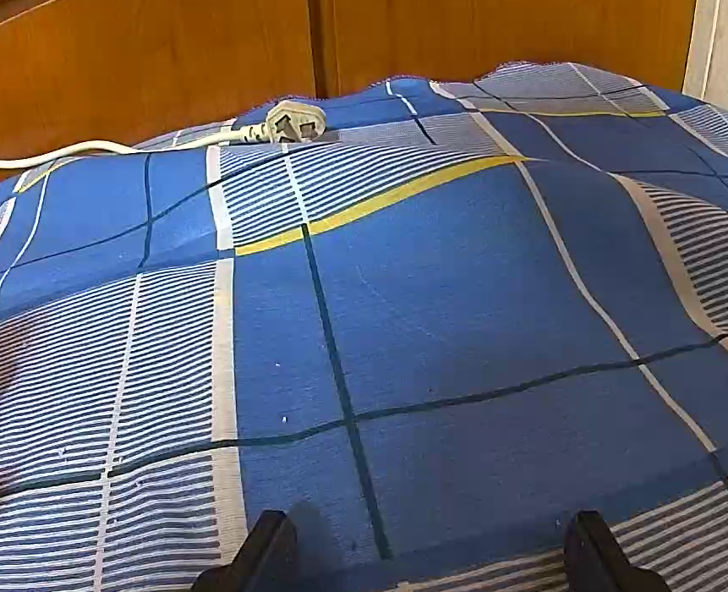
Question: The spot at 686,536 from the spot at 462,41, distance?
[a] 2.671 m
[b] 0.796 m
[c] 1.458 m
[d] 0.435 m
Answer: d

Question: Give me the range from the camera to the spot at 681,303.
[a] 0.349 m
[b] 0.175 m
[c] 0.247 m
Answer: b

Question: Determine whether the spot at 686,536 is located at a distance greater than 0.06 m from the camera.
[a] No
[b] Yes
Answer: b

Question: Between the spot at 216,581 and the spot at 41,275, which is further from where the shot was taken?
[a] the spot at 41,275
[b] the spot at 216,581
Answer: a

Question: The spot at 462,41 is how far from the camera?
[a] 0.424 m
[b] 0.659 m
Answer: a

